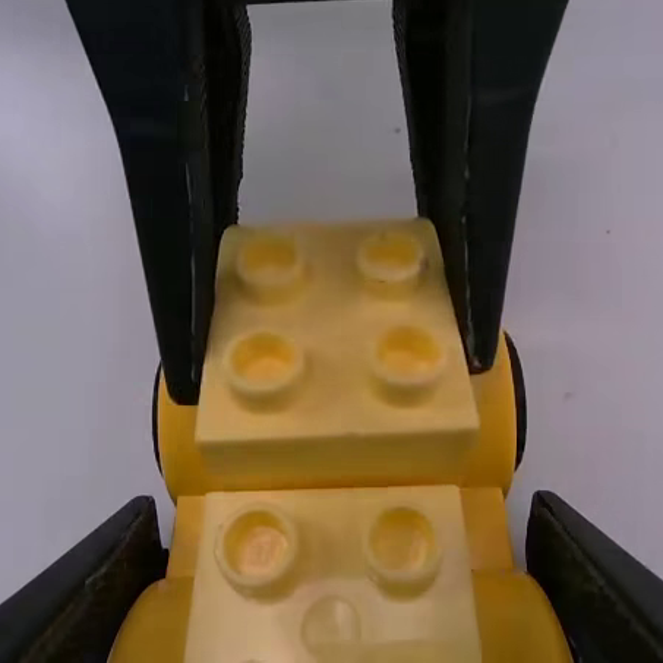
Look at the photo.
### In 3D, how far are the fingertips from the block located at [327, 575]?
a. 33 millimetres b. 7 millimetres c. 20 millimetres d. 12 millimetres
a

